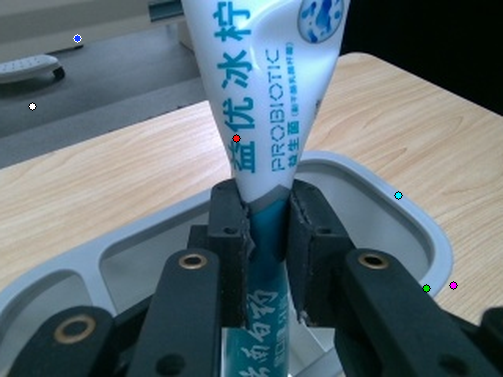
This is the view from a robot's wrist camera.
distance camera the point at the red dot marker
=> 8.5 cm
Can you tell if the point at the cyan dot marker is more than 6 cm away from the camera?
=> yes
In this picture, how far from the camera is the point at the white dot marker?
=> 145.2 cm
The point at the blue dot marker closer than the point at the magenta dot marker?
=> no
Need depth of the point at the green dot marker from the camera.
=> 10.9 cm
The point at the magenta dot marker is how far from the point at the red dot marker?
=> 22.3 cm
